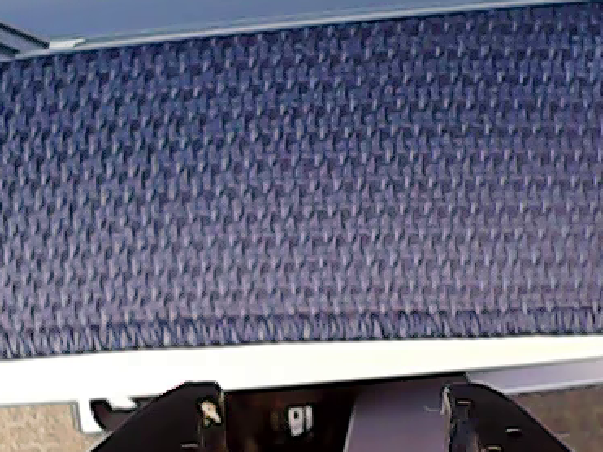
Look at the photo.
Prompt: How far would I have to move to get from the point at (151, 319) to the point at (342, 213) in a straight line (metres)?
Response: 0.071 m

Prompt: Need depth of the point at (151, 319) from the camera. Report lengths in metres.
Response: 0.348 m

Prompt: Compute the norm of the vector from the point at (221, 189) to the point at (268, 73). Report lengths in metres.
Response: 0.040 m

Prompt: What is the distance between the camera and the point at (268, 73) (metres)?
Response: 0.340 m

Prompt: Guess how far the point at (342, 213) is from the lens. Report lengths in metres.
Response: 0.341 m

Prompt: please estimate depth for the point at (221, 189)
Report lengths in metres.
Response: 0.343 m

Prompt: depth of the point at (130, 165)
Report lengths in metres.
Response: 0.344 m

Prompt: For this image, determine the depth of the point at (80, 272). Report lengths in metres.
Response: 0.348 m

